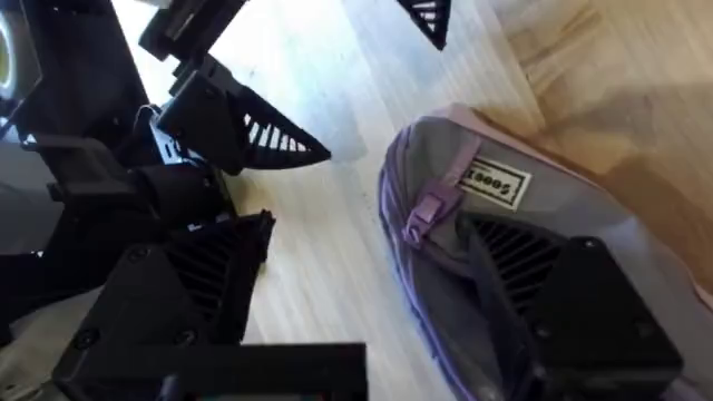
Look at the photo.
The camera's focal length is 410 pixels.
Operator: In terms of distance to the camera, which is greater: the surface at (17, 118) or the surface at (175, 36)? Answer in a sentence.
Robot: I think the surface at (17, 118).
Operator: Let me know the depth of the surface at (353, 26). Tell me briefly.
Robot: 0.301 m.
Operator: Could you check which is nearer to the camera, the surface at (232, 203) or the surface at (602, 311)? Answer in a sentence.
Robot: That would be the surface at (602, 311).
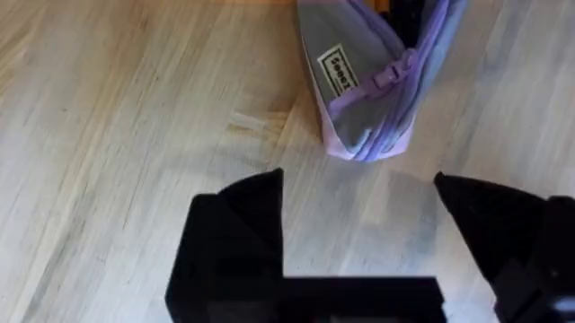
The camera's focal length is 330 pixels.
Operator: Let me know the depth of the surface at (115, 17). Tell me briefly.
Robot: 0.285 m.
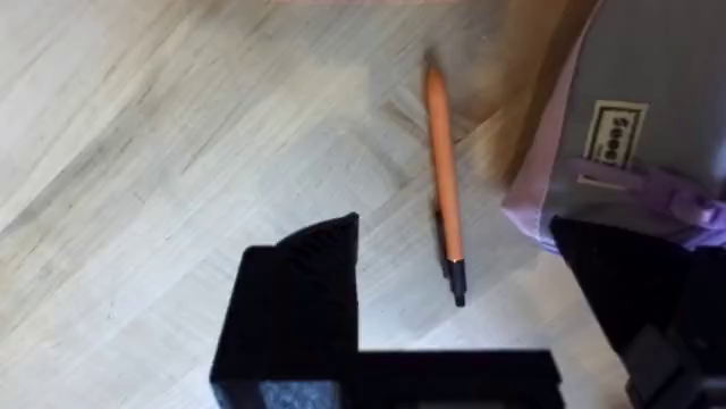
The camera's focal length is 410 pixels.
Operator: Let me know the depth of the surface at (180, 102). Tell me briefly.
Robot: 0.229 m.
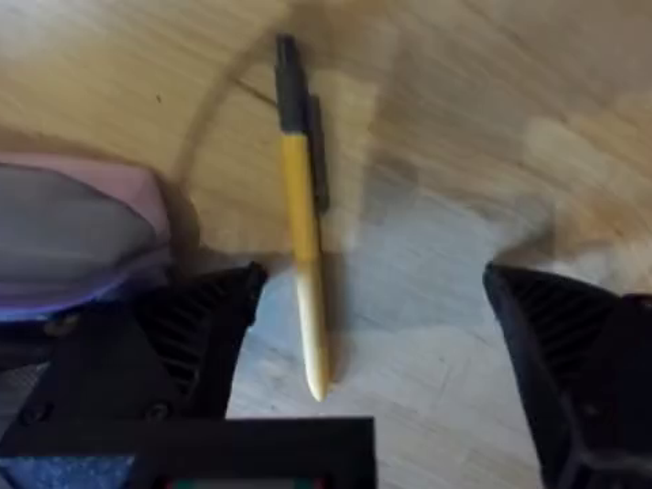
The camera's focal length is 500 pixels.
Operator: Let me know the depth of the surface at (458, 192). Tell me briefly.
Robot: 0.192 m.
